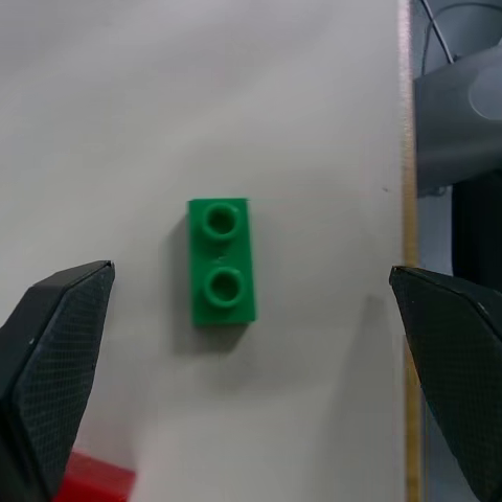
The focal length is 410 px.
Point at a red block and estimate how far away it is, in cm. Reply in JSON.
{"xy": [93, 480], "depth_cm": 9.0}
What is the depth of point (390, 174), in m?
0.119
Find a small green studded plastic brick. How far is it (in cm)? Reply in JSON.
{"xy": [219, 227], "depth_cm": 11.0}
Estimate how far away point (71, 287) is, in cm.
7.8
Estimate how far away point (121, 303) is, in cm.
10.8
